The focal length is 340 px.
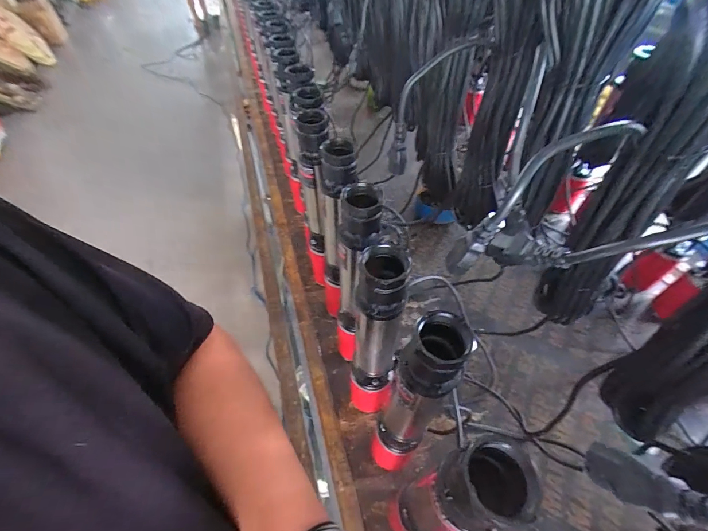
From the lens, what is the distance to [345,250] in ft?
1.612

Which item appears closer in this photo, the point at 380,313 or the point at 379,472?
the point at 380,313

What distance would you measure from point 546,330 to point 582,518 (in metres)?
0.363

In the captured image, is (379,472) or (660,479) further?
(379,472)

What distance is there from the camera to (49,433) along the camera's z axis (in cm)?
17.7

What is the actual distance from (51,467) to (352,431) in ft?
1.852

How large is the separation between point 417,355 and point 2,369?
0.279 metres

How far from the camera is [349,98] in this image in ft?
4.590

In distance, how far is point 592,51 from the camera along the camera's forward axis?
0.276 m

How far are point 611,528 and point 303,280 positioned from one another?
76.6 centimetres

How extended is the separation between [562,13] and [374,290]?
294 millimetres

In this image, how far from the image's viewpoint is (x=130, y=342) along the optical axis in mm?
252

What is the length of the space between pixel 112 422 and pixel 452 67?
0.530m

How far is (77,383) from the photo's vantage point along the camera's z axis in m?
0.196

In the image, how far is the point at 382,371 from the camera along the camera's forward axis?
53.4 cm

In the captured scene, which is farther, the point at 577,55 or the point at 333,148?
the point at 333,148

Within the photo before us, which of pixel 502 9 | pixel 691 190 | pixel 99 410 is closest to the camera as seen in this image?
pixel 99 410

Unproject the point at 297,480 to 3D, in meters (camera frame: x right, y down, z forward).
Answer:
(-0.049, 0.187, 0.297)

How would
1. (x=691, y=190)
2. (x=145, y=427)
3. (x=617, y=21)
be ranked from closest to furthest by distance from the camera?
(x=145, y=427) < (x=617, y=21) < (x=691, y=190)

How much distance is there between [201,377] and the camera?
0.329m

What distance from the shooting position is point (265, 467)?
0.300 m

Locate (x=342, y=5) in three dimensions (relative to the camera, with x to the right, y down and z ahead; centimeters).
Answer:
(-2.4, -54.7, 71.8)

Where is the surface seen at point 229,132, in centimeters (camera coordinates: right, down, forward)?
(-95.3, -101.9, 261.0)
